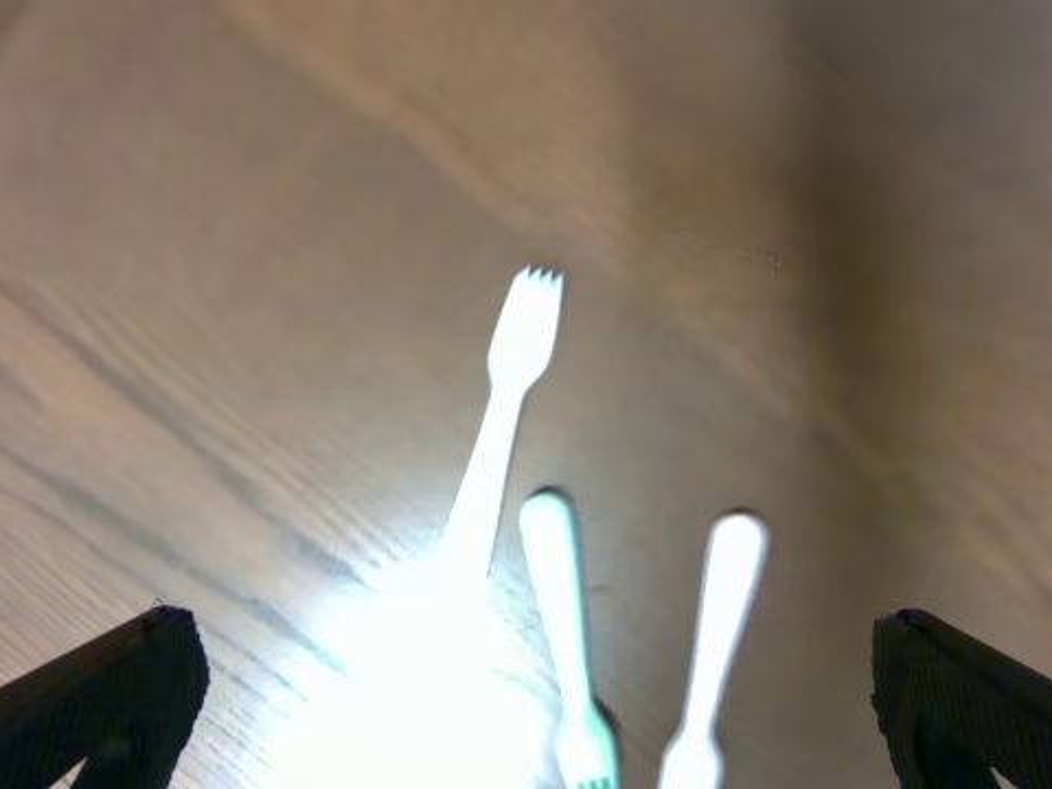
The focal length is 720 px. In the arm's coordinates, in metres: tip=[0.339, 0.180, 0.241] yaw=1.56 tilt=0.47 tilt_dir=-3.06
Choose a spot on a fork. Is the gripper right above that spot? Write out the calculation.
Fork: pixel (524, 338)
Spot straight below the gripper: (548, 474)
Offset right in the image ≈ -0.012 m
Offset up in the image ≈ 0.066 m
Image right, in the arm's axes = (cos(yaw), sin(yaw)) = (cos(1.56), sin(1.56)) = (0.011, 1.000)
Image up, in the arm's axes = (-sin(yaw), cos(yaw)) = (-1.000, 0.011)
Move = offset right × image right + offset up × image up = -0.012 × (0.011, 1.000) + 0.066 × (-1.000, 0.011) = (-0.066, -0.011) m
Target = tip + move = (0.339, 0.180) + (-0.066, -0.011) = (0.273, 0.169) m
Distance to move = √((-0.066)² + (-0.011)²) = 0.067 m
Lined up (within 0.02 m)? 0.067 ≥ 0.02, so no
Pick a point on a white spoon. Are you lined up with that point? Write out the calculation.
White spoon: pixel (737, 540)
Spot straight below the gripper: (548, 474)
Offset right in the image ≈ 0.091 m
Offset up in the image ≈ -0.029 m
Image right, in the arm's axes = (cos(yaw), sin(yaw)) = (cos(1.56), sin(1.56)) = (0.011, 1.000)
Image up, in the arm's axes = (-sin(yaw), cos(yaw)) = (-1.000, 0.011)
Move = offset right × image right + offset up × image up = 0.091 × (0.011, 1.000) + (-0.029) × (-1.000, 0.011) = (0.030, 0.091) m
Target = tip + move = (0.339, 0.180) + (0.030, 0.091) = (0.369, 0.271) m
Distance to move = √(0.030² + 0.091²) = 0.096 m
Lined up (within 0.02 m)? 0.096 ≥ 0.02, so no
